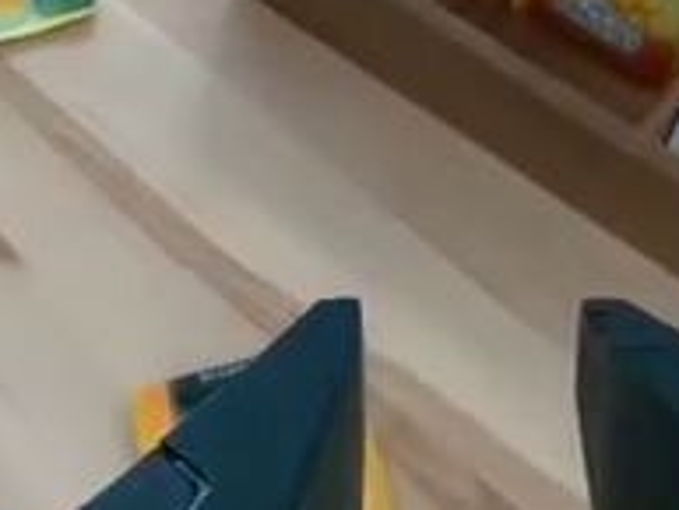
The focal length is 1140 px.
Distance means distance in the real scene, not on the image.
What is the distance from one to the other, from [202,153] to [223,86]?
0.089ft

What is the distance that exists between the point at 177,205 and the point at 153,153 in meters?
0.022

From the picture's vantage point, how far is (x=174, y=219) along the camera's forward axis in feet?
1.213

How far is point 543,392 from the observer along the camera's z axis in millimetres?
337

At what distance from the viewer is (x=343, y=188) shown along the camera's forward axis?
1.215 ft

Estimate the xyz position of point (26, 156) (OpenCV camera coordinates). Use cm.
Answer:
(-10.4, -3.3, 38.4)

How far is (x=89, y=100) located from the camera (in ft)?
1.284

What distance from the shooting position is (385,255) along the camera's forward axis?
0.359m

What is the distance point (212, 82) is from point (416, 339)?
0.116 metres

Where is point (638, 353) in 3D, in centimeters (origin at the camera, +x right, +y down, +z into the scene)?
(2.4, 0.8, 9.2)

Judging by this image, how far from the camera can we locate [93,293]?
361 millimetres

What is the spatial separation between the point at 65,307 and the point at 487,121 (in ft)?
0.469

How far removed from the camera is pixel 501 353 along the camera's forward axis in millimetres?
342

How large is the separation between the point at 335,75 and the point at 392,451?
0.428ft

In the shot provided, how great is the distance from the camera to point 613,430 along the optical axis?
3.77 inches

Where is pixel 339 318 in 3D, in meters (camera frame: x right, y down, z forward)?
(0.000, 0.005, 0.102)

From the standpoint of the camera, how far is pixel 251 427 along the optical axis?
7.8cm
